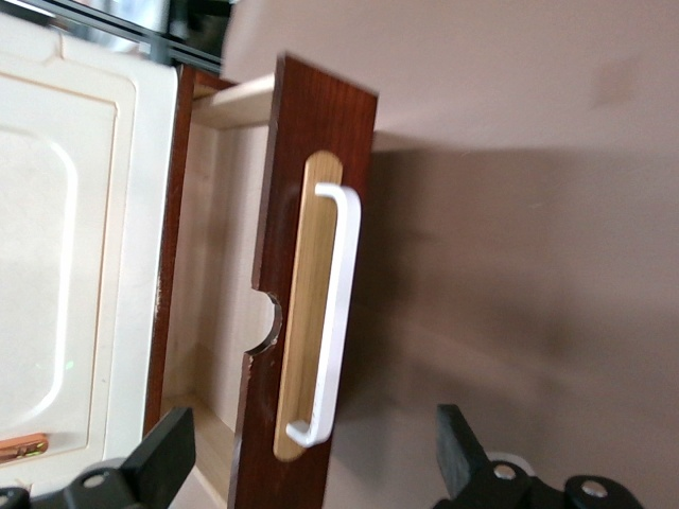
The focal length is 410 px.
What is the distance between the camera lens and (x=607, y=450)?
27.0 cm

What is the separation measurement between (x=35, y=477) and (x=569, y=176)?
0.454 metres

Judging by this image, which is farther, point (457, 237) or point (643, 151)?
point (457, 237)

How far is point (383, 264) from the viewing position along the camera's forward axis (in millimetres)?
423

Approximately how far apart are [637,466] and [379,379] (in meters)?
0.224

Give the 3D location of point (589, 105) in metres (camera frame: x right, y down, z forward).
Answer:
(0.169, -0.106, 0.281)

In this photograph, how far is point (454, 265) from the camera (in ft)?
1.181

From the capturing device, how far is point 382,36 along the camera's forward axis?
429mm

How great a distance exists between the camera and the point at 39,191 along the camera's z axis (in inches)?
10.97

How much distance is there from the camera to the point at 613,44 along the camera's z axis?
0.271 metres

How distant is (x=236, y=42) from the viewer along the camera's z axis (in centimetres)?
68.0

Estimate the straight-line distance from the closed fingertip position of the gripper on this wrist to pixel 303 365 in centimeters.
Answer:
10.9

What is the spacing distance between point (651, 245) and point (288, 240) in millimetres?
225

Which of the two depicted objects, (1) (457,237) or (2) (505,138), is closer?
(2) (505,138)

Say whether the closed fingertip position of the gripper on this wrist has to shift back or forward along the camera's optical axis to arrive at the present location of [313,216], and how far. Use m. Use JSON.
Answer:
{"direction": "forward", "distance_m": 0.092}

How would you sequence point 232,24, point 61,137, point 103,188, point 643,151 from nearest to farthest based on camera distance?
point 643,151
point 61,137
point 103,188
point 232,24

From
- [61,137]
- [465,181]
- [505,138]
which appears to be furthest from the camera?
[465,181]

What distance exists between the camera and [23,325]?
288mm

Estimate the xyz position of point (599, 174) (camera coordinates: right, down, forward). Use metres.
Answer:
(0.173, -0.058, 0.276)

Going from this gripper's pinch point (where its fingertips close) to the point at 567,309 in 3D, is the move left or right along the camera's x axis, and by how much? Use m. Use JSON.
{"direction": "right", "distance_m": 0.171}

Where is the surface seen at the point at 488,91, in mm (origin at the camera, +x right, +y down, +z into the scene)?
(120, -139, 337)

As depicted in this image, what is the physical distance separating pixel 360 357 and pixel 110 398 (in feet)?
0.779

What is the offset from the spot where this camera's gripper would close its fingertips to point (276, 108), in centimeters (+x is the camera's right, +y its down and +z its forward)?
(-2.6, -14.0, 7.4)

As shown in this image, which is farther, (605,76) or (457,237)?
(457,237)

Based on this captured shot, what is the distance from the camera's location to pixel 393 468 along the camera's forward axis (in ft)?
1.341

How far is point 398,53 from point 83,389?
414 mm

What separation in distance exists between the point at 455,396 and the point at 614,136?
233mm
